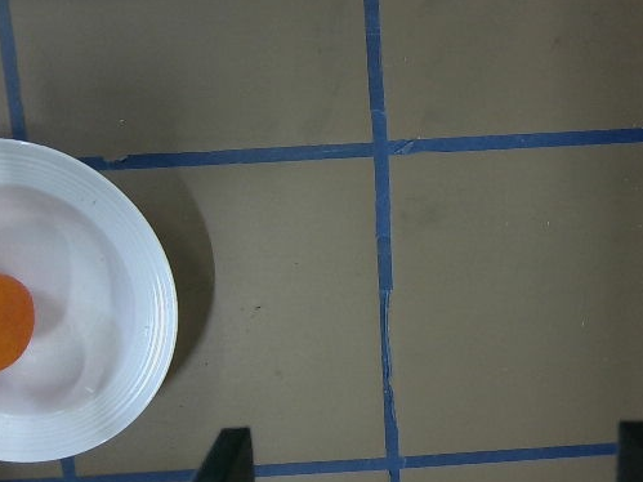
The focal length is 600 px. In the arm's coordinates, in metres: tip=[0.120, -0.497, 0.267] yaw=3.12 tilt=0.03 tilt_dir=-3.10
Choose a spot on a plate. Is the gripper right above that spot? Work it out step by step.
Plate: pixel (53, 227)
Spot straight below the gripper: (391, 261)
Gap right in the picture ≈ -0.231 m
Gap up in the picture ≈ 0.032 m
Picture right, in the arm's axes = (cos(yaw), sin(yaw)) = (cos(3.12), sin(3.12)) = (-1.000, 0.022)
Picture up, in the arm's axes = (-sin(yaw), cos(yaw)) = (-0.022, -1.000)
Move = gap right × picture right + gap up × picture up = -0.231 × (-1.000, 0.022) + 0.032 × (-0.022, -1.000) = (0.230, -0.037) m
New position = tip + move = (0.120, -0.497) + (0.230, -0.037) = (0.350, -0.534) m
Length of the move = √(0.230² + (-0.037)²) = 0.233 m
Lined up (within 0.02 m)? 0.233 ≥ 0.02, so no
